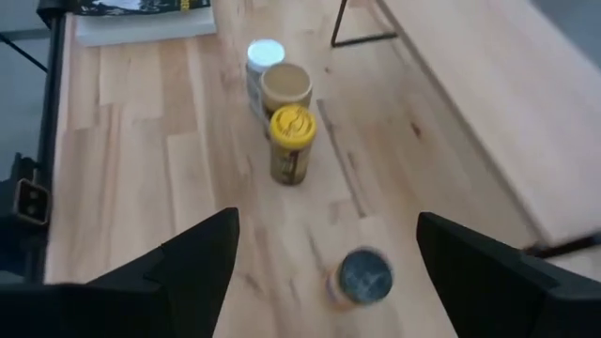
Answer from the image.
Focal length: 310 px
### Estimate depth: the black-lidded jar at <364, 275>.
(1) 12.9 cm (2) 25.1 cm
2

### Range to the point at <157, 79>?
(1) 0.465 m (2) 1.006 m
1

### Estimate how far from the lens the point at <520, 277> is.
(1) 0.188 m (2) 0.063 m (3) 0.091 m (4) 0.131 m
2

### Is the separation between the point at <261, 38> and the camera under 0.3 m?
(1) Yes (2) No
2

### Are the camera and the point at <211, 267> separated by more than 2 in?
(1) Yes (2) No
1

